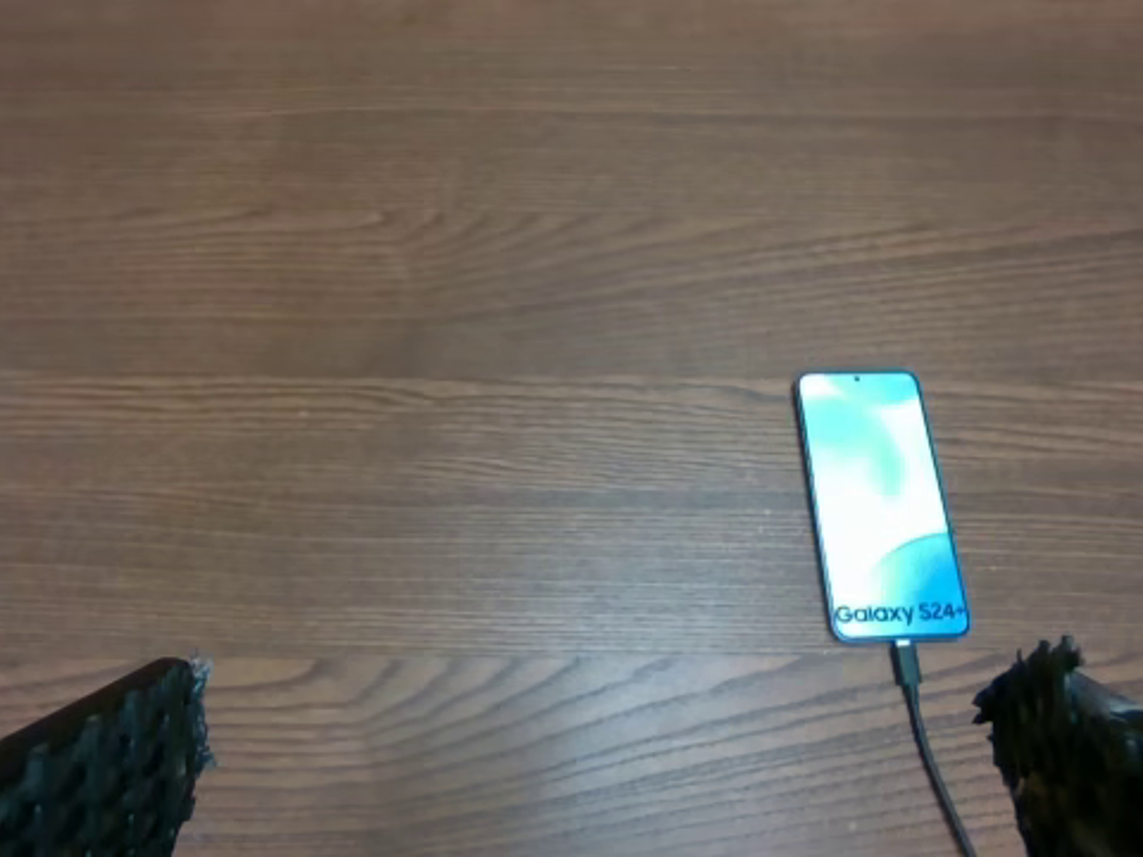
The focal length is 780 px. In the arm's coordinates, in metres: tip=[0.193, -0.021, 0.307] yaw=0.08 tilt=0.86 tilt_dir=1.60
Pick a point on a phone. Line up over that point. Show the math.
Phone: at (896, 598)
Going straight down, the gripper lands at: (532, 745)
Error right in the picture ≈ 0.194 m
Error up in the picture ≈ 0.077 m
Picture right, in the arm's axes = (cos(yaw), sin(yaw)) = (cos(0.08), sin(0.08)) = (0.997, 0.080)
Picture up, in the arm's axes = (-sin(yaw), cos(yaw)) = (-0.080, 0.997)
Move = error right * picture right + error up * picture up = 0.194 * (0.997, 0.080) + 0.077 * (-0.080, 0.997) = (0.187, 0.092) m
Goal = tip + move = (0.193, -0.021) + (0.187, 0.092) = (0.380, 0.071) m
Distance to move = sqrt(0.187^2 + 0.092^2) = 0.208 m
Lined up already (within 0.02 m)? 0.208 >= 0.02, so no
